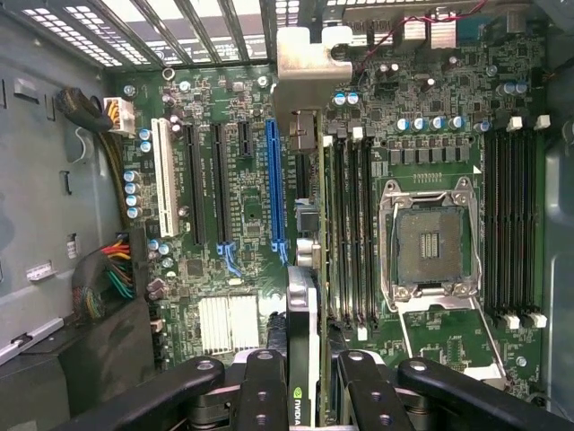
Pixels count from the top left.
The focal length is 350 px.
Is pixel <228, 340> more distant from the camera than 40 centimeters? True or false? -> false
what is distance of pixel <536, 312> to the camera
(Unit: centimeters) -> The depth of pixel <536, 312> is 26.5 centimeters.
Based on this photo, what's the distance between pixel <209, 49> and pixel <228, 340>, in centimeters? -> Measured point to point, pixel <209, 49> and pixel <228, 340> are 21.2 centimeters apart.
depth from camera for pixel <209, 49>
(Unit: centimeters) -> In this image, the depth of pixel <209, 49> is roughly 23.2 centimeters.
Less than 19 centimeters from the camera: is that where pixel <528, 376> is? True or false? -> false
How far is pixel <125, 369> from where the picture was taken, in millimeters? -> The range from the camera to pixel <125, 369> is 216 millimeters.
